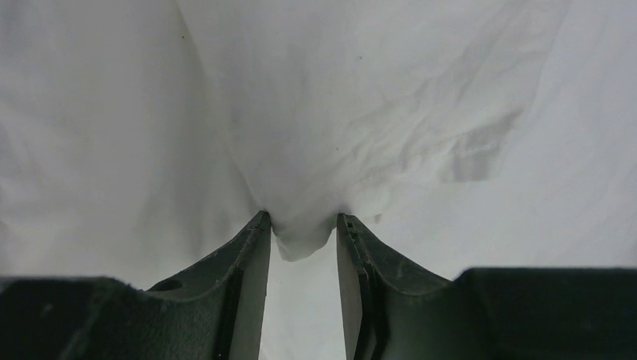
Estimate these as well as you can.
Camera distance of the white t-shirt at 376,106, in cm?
15 cm

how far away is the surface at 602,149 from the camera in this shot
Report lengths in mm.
201 mm

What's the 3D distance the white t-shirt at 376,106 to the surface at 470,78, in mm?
47 mm

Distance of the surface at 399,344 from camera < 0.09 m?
Yes

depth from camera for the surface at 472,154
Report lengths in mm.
173 mm

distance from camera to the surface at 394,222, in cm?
18 cm

